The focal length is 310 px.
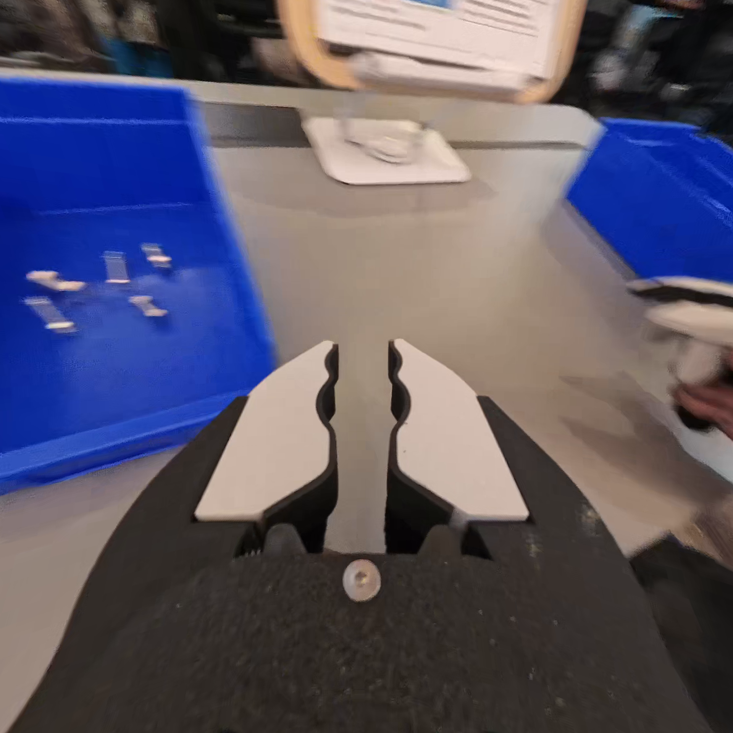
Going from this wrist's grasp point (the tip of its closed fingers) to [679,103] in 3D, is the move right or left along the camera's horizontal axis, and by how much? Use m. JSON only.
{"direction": "right", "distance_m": 2.887}

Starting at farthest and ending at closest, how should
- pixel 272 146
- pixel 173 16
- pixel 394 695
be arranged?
1. pixel 173 16
2. pixel 272 146
3. pixel 394 695

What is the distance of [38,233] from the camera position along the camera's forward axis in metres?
0.290

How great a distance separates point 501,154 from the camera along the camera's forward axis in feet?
1.796

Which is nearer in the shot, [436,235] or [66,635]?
[66,635]

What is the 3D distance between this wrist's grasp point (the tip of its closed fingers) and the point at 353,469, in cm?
13.5

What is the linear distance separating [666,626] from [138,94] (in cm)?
62.6

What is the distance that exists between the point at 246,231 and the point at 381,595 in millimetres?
378

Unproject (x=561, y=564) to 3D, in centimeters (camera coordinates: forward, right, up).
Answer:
(5.4, 3.5, -3.5)

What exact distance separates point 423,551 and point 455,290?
0.340 metres

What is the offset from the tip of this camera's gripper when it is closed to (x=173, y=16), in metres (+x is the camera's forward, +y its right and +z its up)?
(1.144, -0.805, 1.455)

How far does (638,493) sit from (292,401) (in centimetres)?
33.9

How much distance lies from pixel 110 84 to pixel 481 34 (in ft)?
1.194

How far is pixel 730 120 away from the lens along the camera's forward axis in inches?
56.66

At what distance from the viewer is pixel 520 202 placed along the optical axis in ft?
1.573

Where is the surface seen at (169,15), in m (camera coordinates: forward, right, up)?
(1.290, -0.827, 1.471)

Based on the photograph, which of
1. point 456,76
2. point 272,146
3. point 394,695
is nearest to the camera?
point 394,695

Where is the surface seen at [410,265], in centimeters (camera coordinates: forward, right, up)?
(36.6, 5.2, 12.0)

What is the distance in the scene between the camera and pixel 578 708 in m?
0.038

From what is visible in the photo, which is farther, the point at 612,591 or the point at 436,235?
the point at 436,235

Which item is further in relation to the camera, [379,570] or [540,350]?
[540,350]

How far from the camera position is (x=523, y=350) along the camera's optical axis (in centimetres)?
33.4

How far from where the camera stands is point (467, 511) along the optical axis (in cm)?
6.3

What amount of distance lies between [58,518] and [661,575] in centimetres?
47.4

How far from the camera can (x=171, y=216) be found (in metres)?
0.332

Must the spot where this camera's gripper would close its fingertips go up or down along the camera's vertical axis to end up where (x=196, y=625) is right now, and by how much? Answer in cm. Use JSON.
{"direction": "down", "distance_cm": 4.7}

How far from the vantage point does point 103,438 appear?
0.570 ft
